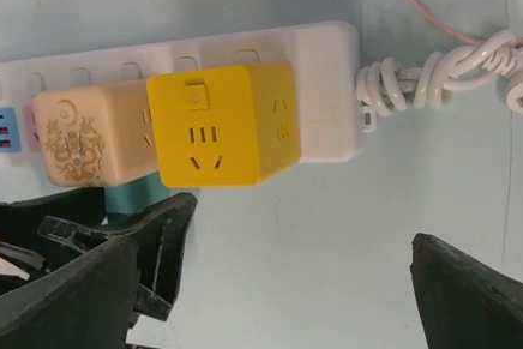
Input: Side of the yellow cube adapter seen at x=223, y=108 with respect to the end effector: left or right?
A: left B: right
Output: A
Input: Would the tool's pointing direction hit within 1.6 inches of the white power strip seen at x=318, y=47?
A: No B: Yes
Output: A
Input: Moving forward 2.6 inches along where it's aimed, does the hand stay short of the beige cube plug seen at x=92, y=119?
A: Yes B: No
Output: A
Input: Must the end effector translate rightward to align with the beige cube plug seen at x=92, y=119?
A: Yes B: No
Output: B
